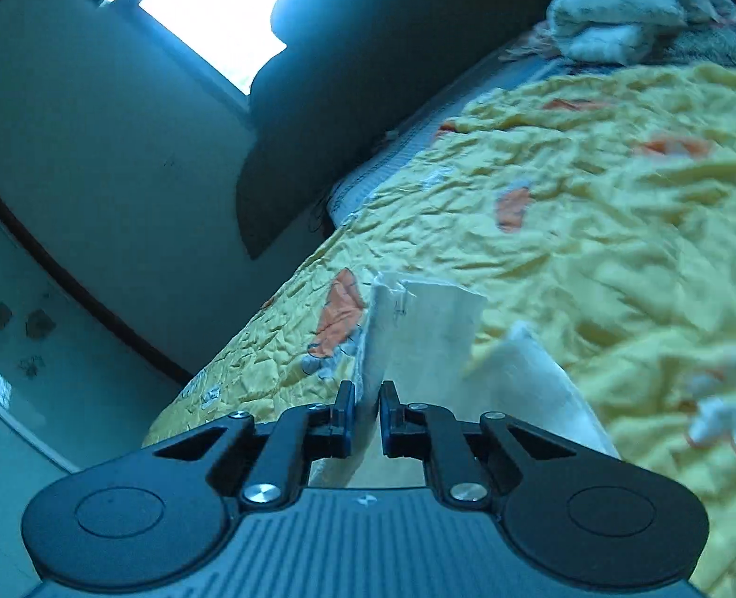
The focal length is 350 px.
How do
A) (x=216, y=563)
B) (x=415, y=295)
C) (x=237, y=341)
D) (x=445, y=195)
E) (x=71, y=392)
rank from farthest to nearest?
(x=71, y=392) > (x=237, y=341) > (x=445, y=195) > (x=415, y=295) > (x=216, y=563)

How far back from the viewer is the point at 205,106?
1.167 metres

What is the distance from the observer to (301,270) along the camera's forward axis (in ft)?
2.416

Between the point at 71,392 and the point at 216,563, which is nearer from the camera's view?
the point at 216,563

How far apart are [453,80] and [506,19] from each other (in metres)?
0.452

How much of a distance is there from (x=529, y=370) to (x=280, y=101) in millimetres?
1339

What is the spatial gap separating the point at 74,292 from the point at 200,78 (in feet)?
3.855

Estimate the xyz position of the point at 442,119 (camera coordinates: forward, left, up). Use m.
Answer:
(0.903, -0.215, 0.518)

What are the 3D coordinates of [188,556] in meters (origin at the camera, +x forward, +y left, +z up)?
(0.035, 0.026, -0.037)

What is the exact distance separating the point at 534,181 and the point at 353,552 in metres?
0.383

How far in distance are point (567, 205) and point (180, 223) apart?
4.837 feet

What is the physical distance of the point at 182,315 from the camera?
151.4 cm

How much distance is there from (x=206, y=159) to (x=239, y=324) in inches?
30.41

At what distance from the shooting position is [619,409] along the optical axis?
14.6 centimetres

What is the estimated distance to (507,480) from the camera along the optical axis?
0.209ft

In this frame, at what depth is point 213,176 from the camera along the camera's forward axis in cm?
129.5

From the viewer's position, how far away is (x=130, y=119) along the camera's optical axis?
3.623 ft

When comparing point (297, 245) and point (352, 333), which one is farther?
point (297, 245)

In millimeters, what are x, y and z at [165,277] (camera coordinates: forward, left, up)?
(1425, 929, 101)

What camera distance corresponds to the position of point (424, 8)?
42.03 inches

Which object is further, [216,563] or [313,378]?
[313,378]

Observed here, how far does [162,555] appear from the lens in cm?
3.4

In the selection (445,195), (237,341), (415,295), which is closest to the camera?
(415,295)
